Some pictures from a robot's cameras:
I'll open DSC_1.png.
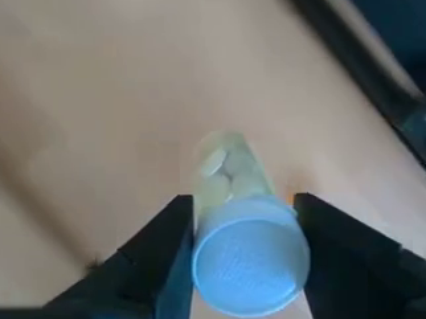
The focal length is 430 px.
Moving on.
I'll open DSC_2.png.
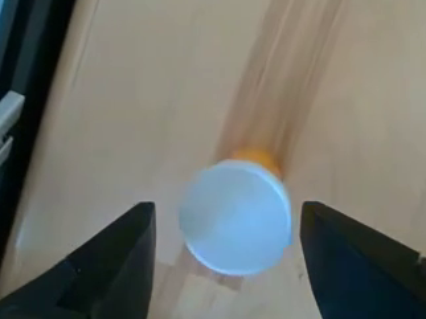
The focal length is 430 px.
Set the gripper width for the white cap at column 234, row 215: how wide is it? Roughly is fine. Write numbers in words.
Three centimetres
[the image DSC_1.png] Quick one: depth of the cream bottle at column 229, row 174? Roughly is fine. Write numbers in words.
Twelve centimetres
